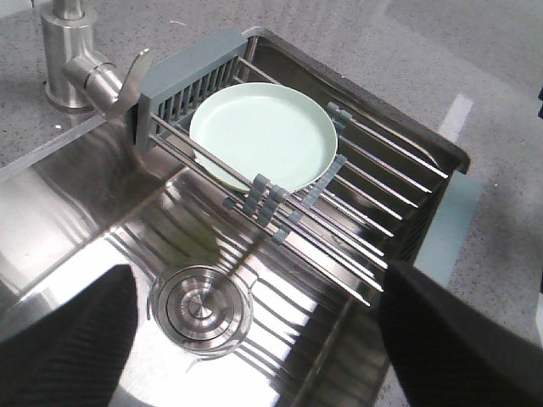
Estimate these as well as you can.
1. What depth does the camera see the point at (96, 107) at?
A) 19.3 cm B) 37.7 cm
B) 37.7 cm
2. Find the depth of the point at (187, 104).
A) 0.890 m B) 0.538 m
B) 0.538 m
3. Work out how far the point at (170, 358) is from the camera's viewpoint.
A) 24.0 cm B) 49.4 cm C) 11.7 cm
B) 49.4 cm
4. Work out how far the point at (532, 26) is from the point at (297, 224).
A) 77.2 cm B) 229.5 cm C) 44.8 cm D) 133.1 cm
A) 77.2 cm
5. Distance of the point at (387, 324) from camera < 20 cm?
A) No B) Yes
B) Yes
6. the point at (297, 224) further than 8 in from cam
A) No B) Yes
B) Yes
